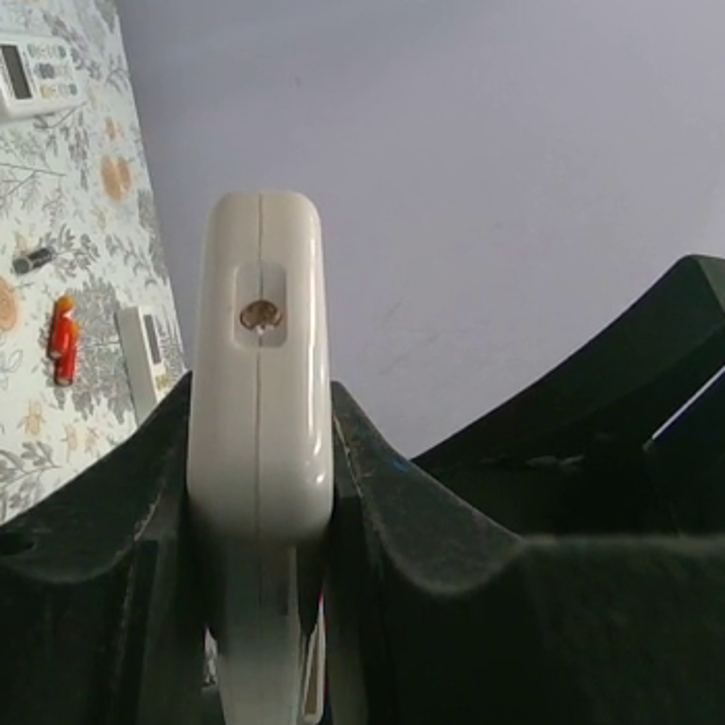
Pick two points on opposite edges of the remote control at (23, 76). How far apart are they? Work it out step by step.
Real size ≈ 5.1 cm
Edges: (13, 31), (32, 116)
Apparent size = sqrt((32 - 13)^2 + (116 - 31)^2) = 87 px
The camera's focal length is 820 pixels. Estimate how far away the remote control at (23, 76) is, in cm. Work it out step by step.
Distance = focal length * real size / apparent size = 820 * 5.1 / 87 = 48.1 cm
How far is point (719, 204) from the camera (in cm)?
73.7
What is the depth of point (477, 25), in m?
0.773
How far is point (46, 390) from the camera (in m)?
0.467
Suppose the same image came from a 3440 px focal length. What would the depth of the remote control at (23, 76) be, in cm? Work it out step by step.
Distance = focal length * real size / apparent size = 3440 * 5.1 / 87 = 201.7 cm
